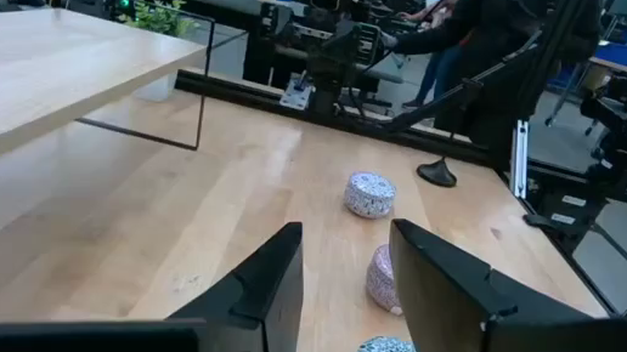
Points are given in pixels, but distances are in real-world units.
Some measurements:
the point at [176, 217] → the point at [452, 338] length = 37.6 centimetres
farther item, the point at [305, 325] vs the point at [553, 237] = the point at [553, 237]
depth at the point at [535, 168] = 78.7 centimetres
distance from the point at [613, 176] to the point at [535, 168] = 15.2 centimetres
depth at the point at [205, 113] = 68.2 centimetres
